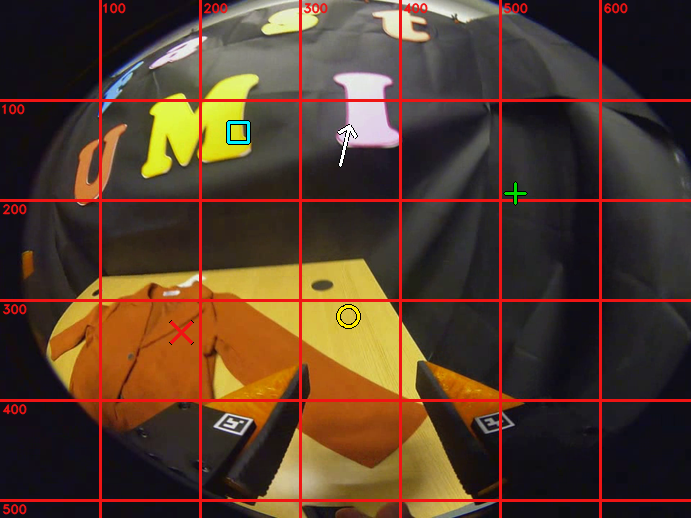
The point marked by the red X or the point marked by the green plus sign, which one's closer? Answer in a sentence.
Checking the point marked by the green plus sign against the point marked by the red X, the one with less depth is the point marked by the red X.
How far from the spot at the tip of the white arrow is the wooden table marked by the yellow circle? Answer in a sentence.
The distance from the wooden table marked by the yellow circle to the spot at the tip of the white arrow is 51.8 centimeters.
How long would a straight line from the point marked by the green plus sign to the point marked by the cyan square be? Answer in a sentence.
The vector from the point marked by the green plus sign to the point marked by the cyan square has a length of 75.6 centimeters.
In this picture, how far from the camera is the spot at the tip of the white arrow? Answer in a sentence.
Measured from the camera, the spot at the tip of the white arrow is 50.0 centimeters away.
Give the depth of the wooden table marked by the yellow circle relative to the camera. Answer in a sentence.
The distance from the camera to the wooden table marked by the yellow circle comes out to 44.5 centimeters.
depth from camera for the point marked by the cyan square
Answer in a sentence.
In camera coordinates, the point marked by the cyan square has a depth of 45.5 centimeters.
